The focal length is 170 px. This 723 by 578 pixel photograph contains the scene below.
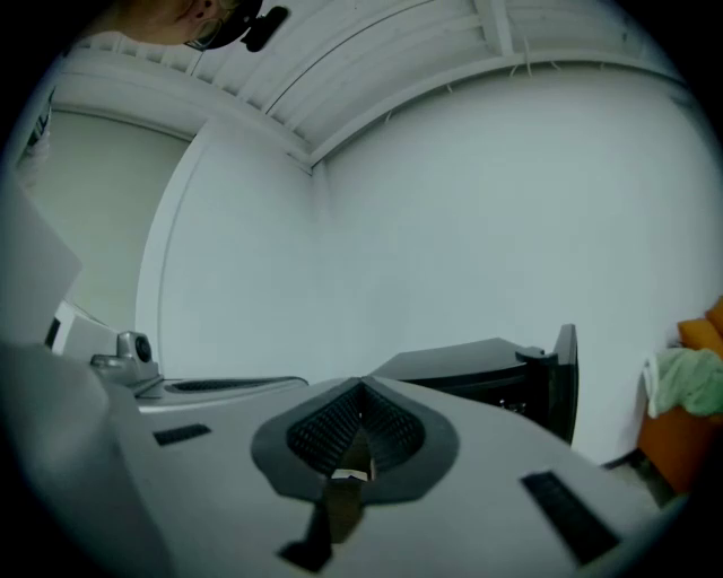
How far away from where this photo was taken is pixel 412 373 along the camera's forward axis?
34.7 centimetres

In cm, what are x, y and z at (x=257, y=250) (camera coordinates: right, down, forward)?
(-60.2, -22.1, 87.4)

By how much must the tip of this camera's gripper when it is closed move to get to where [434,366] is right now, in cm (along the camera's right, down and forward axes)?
(17.9, 13.3, 26.5)

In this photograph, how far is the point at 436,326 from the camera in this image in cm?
79.3

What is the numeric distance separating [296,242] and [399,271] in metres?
0.739

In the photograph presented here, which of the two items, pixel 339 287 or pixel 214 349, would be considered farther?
pixel 339 287

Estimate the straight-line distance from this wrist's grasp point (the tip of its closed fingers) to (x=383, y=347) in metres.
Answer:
0.886

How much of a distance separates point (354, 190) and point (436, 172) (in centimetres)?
60.8

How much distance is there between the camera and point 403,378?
0.321 m

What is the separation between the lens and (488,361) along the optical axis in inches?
11.72

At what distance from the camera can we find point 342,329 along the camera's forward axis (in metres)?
1.109

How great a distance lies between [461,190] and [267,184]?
123.2 centimetres

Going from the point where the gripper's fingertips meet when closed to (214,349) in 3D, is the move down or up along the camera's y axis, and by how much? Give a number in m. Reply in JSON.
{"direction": "down", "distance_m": 0.214}

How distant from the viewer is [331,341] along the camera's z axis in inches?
45.38

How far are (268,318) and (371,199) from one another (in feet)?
3.254

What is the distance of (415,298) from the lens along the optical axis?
867 millimetres

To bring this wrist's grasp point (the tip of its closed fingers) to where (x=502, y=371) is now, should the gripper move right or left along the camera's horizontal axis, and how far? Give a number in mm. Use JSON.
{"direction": "right", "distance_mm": 254}

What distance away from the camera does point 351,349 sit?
41.54 inches

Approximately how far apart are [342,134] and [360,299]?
139.1cm

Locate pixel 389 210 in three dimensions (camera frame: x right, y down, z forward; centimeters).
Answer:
(16.6, -48.8, 100.4)

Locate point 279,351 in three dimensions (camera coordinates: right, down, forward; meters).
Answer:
(-0.455, 0.346, 0.854)

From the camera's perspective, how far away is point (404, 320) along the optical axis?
88.7cm

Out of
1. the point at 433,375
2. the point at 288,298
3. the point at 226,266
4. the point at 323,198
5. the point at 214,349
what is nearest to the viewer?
the point at 433,375

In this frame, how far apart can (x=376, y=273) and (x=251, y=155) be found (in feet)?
4.042

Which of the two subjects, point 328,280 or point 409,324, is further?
point 328,280

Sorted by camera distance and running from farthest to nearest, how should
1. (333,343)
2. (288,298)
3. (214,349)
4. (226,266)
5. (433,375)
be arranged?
1. (333,343)
2. (288,298)
3. (226,266)
4. (214,349)
5. (433,375)

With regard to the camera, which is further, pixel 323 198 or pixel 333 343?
pixel 323 198
